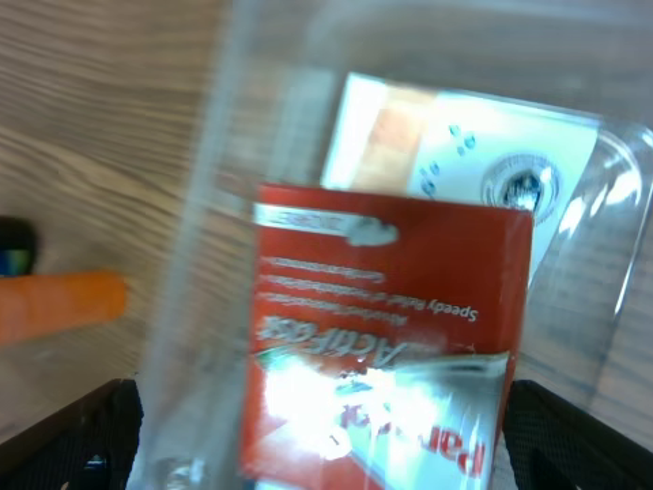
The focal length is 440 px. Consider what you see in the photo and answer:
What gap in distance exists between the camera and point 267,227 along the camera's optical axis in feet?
0.389

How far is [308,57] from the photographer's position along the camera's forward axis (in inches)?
7.86

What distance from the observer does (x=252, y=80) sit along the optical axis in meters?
0.208

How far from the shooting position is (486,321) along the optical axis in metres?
0.107

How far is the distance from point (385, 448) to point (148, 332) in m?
0.155

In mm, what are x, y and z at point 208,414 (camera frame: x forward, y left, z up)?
(217, 58, -84)

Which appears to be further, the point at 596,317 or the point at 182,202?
the point at 182,202

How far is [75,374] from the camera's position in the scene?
24.2 cm

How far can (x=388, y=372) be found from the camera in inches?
4.49

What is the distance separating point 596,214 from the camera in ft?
0.547

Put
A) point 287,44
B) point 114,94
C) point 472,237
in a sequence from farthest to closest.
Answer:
point 114,94
point 287,44
point 472,237

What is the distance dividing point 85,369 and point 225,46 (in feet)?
0.616

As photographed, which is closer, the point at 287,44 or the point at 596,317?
the point at 596,317

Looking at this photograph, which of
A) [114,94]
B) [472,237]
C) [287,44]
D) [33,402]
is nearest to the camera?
[472,237]

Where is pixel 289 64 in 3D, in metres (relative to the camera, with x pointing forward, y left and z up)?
(0.202, 0.017, 0.083)

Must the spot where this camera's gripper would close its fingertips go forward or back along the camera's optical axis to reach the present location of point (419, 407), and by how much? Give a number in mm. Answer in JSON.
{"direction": "forward", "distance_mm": 18}

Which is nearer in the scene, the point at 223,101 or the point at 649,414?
the point at 649,414

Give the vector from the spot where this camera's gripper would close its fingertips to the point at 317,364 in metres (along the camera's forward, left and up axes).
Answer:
(0.024, 0.000, 0.003)

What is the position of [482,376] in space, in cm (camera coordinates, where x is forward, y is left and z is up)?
(10.8, -3.8, -3.2)

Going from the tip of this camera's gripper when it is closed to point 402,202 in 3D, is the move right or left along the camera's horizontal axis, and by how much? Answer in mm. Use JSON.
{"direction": "right", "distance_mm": 21}

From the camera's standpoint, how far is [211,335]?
0.216 meters

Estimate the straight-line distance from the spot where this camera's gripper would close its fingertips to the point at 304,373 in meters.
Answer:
0.025

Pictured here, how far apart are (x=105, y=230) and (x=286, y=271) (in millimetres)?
160

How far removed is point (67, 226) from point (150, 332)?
0.259 feet

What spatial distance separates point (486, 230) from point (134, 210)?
0.186 meters

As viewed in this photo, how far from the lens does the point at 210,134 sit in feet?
0.705

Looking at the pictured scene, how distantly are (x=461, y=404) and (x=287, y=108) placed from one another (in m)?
0.148
